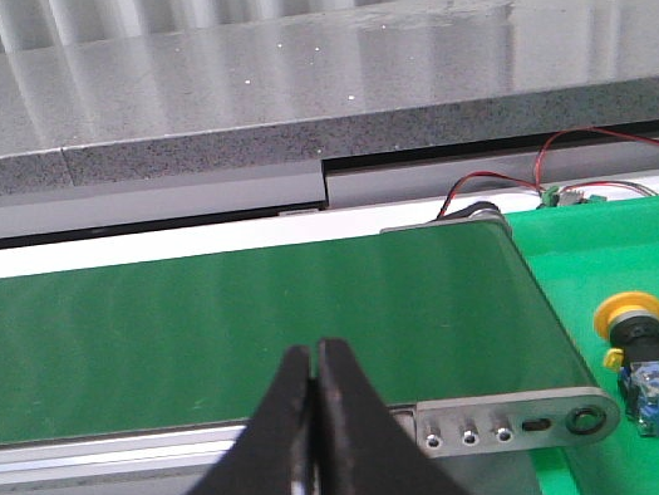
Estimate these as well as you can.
Input: farther from camera: pixel (58, 38) than pixel (319, 162)?
Output: Yes.
Input: farther from camera: pixel (50, 295) than pixel (250, 136)?
Output: No.
Input: farther from camera: pixel (273, 352) than pixel (328, 436)?
Output: Yes.
Input: In three-dimensional space, how far apart are pixel (319, 162) and pixel (273, 352)? Measure in centimeters.
Output: roughly 29.0 centimetres
